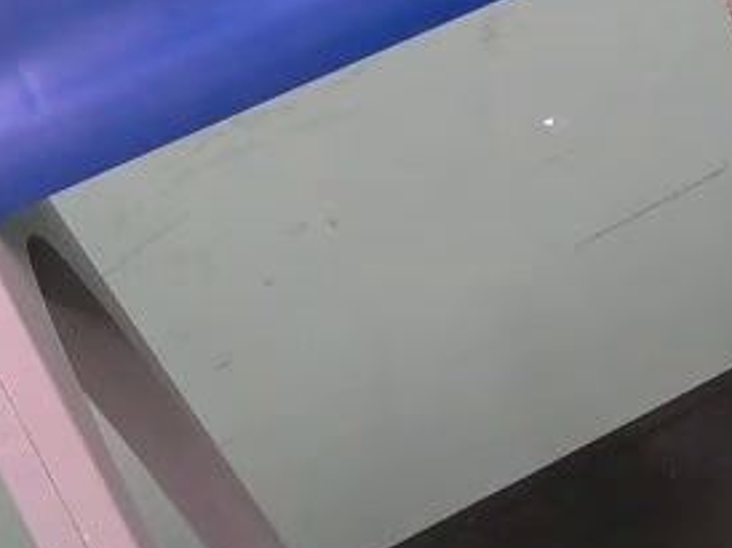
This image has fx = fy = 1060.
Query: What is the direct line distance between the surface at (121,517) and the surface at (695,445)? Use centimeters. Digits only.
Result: 21.1
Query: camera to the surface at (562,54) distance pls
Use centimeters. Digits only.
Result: 64.8
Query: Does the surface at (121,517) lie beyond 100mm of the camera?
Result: Yep.
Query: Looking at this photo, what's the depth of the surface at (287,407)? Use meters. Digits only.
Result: 0.701
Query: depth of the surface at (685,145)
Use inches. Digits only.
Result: 26.2
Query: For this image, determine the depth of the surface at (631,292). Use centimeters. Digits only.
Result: 68.9
